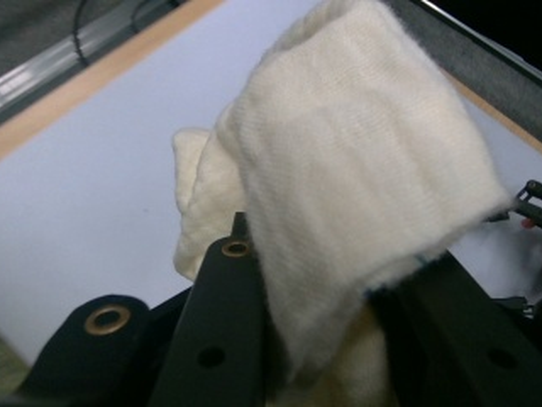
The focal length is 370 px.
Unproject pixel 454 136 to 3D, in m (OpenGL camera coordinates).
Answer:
(0.034, 0.012, -0.066)

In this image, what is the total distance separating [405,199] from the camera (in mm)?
64

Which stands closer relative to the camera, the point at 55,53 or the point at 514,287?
the point at 514,287

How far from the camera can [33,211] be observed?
32.9 cm

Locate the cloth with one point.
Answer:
[348, 170]

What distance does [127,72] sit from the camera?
1.274ft

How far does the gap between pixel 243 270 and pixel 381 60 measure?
0.166ft

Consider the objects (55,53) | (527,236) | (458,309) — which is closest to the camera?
(458,309)

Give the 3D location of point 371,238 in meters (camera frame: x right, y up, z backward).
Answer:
(0.017, -0.006, -0.063)

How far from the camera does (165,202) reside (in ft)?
1.138

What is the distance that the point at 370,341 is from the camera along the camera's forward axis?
0.070 meters

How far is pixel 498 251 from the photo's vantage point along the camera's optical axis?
37.3 cm

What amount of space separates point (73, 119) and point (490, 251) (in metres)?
0.440

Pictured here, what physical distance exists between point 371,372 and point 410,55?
6.3cm

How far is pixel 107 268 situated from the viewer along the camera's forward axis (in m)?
0.320

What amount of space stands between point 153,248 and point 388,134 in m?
0.298

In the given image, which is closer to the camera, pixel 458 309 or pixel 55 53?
pixel 458 309

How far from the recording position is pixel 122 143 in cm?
36.2
